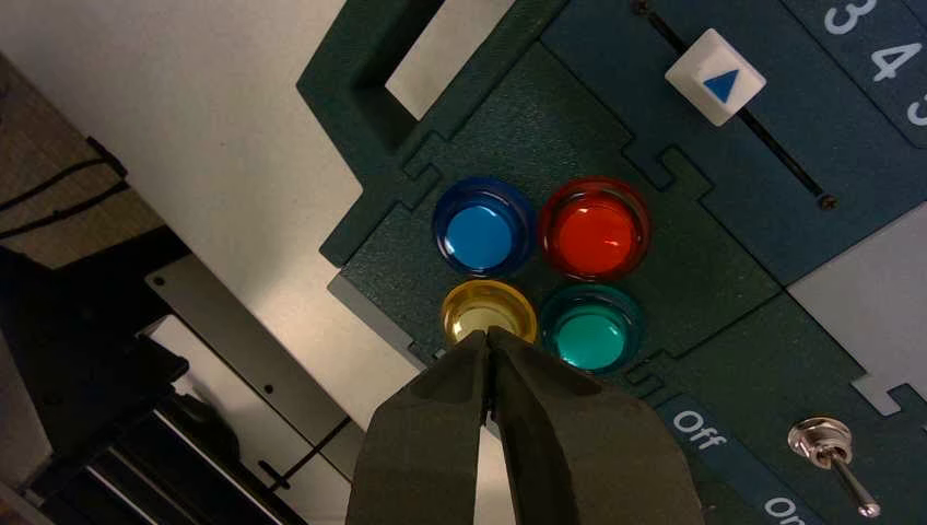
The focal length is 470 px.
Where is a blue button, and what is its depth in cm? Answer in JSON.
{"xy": [481, 235], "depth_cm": 14.2}
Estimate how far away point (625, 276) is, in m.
0.143
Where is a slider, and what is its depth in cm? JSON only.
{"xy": [715, 76], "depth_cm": 10.5}
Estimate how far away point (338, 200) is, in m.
0.256
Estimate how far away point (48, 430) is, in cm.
22.5
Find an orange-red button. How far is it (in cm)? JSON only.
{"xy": [594, 233], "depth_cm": 13.3}
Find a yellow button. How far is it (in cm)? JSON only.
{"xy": [488, 311], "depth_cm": 15.2}
